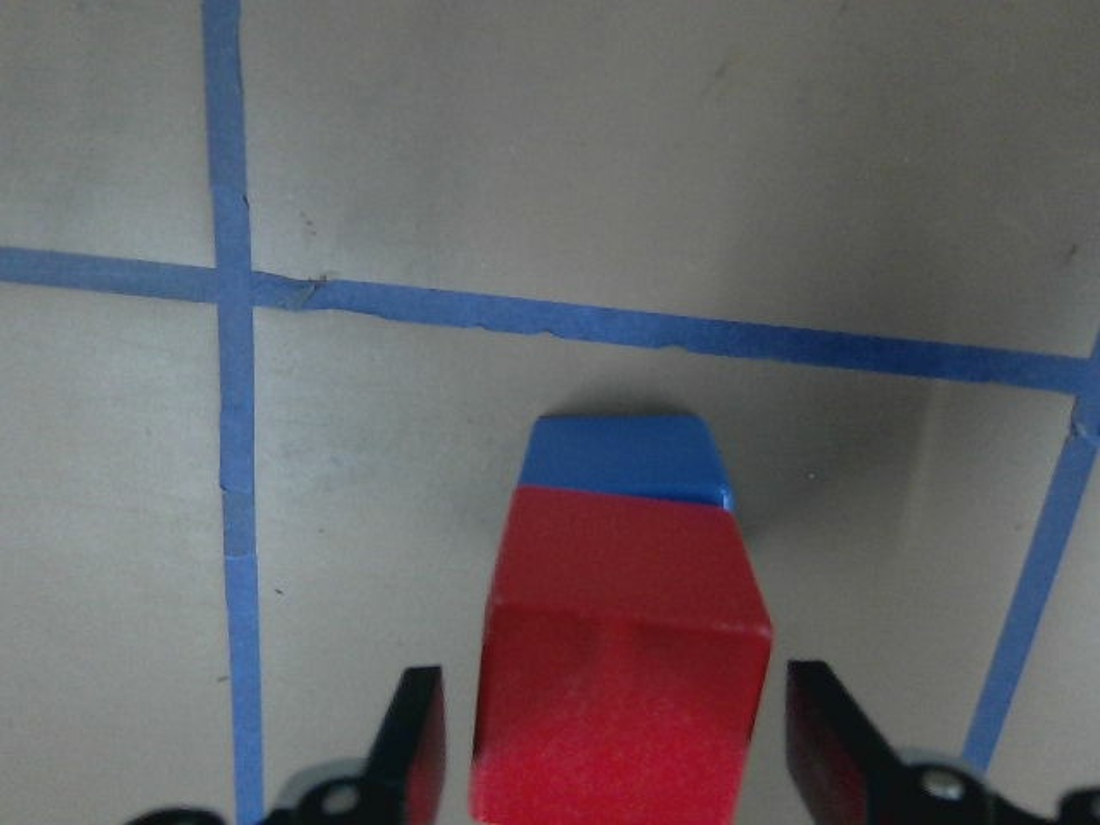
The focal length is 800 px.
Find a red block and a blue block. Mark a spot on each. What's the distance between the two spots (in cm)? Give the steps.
Red block: at (628, 628), depth ≈ 13.6 cm
Blue block: at (650, 456), depth ≈ 19.7 cm
Offset across the image ≈ 2.8 cm
Depth offset = 19.7 - 13.6 = 6.1 cm
Straight-line distance = √(offset across the image² + depth offset²) = √(2.8² + 6.1²) = 6.7 cm
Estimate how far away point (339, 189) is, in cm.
21.1
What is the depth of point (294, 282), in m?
0.219
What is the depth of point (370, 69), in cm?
20.1
